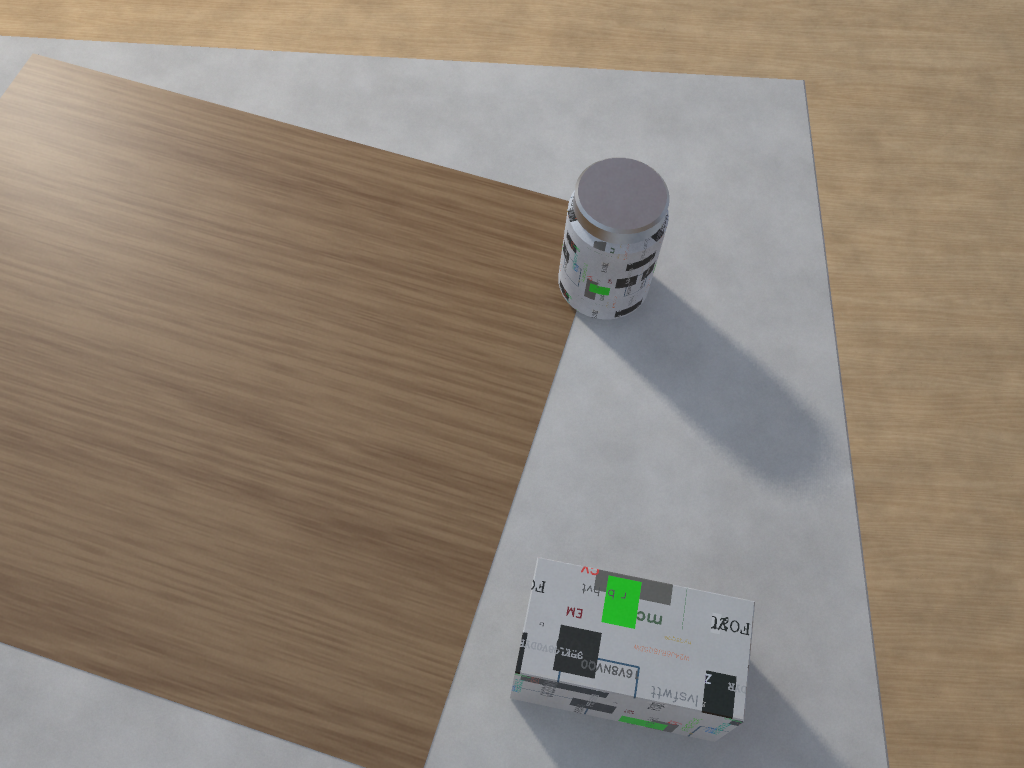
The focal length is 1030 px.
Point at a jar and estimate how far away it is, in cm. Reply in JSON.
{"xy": [613, 237], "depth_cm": 64.0}
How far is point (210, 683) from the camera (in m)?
0.60
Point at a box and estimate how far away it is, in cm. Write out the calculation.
Location: (635, 650)
Edge pixels: (523, 628), (748, 674)
Apparent size = √((748 - 523)² + (674 - 628)²) = 230 px
True size ≈ 12.2 cm
Depth = focal length · true size / apparent size = 1030 · 12.2 / 230 = 54.6 cm
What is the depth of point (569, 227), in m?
0.67
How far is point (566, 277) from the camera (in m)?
0.71
